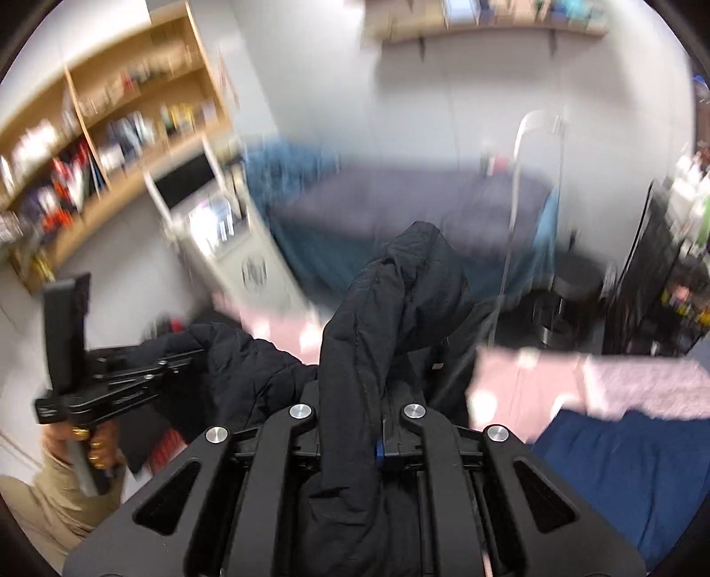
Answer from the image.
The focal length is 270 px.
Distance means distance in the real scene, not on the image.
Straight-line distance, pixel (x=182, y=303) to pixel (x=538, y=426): 1771 millimetres.
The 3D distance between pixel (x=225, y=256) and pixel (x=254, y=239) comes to 168 millimetres.
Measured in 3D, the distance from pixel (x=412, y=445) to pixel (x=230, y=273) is 1220 millimetres.
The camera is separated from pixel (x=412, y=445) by 75 millimetres.
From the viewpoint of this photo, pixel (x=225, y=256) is 1128 millimetres away.
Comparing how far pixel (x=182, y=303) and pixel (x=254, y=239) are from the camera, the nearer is pixel (x=254, y=239).
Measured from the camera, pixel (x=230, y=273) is 1149 millimetres away.
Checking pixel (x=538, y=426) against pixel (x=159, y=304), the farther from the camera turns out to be pixel (x=159, y=304).
